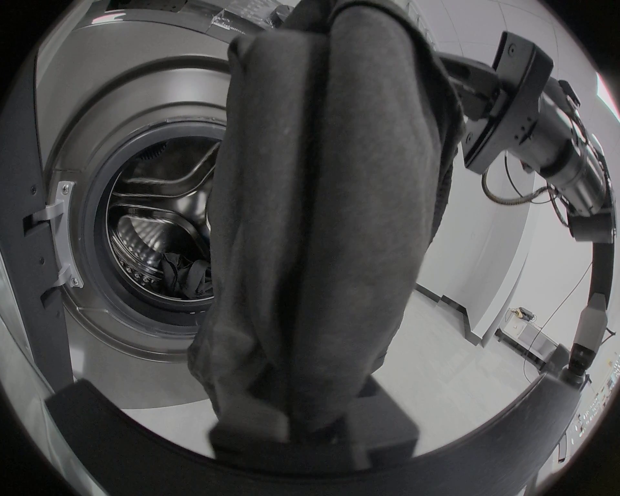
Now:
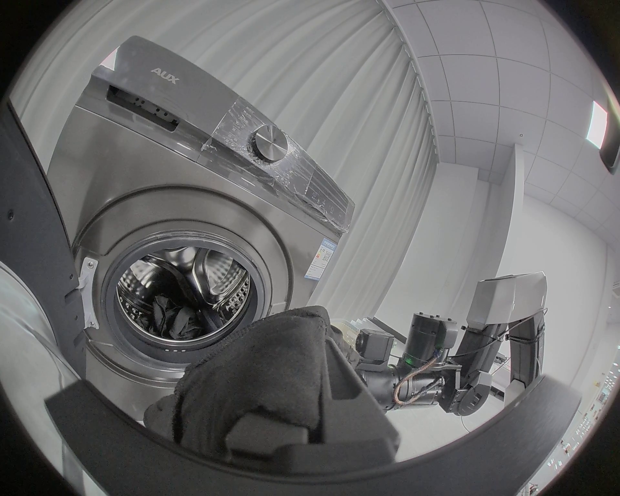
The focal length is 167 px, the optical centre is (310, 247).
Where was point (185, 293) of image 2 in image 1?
[203, 252]
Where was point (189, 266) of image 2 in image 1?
[203, 218]
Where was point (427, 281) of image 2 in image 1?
[454, 233]
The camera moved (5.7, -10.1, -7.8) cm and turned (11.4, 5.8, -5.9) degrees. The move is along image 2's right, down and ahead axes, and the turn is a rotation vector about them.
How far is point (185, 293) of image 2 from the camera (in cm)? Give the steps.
In image 1: (203, 252)
Lens distortion: too large to triangulate
Depth by eye ≈ 48.9 cm
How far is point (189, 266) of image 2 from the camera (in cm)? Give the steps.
In image 1: (203, 218)
Lens distortion: too large to triangulate
Depth by eye ≈ 46.9 cm
